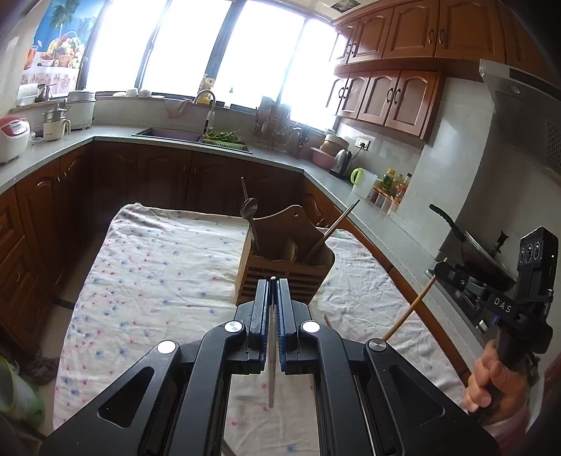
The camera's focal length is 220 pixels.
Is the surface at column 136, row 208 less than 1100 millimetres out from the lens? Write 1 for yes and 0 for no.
1
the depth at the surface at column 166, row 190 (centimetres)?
125.1 centimetres.
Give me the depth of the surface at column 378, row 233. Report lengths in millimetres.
766 millimetres.
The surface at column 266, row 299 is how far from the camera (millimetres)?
105 millimetres.
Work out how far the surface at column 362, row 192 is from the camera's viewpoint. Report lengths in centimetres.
121.7 centimetres.
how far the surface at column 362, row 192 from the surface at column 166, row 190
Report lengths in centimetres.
121.9 centimetres.
